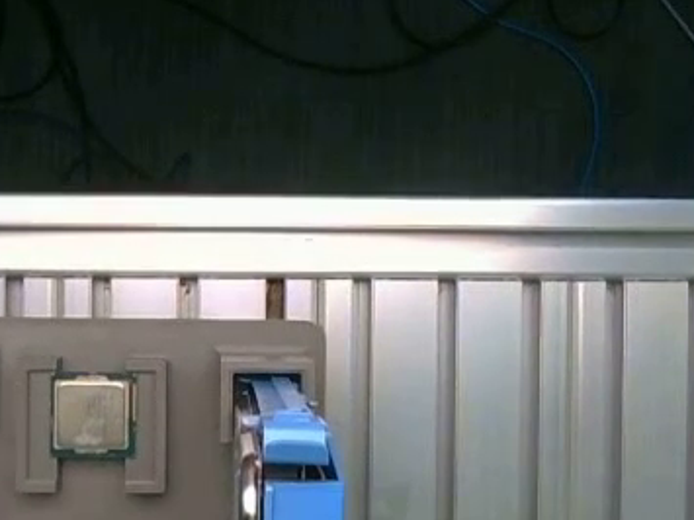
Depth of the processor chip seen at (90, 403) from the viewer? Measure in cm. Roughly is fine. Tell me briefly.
The processor chip seen at (90, 403) is at a depth of 33cm.

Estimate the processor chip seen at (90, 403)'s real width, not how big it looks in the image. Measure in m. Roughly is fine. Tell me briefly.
The width of the processor chip seen at (90, 403) is 0.03m.

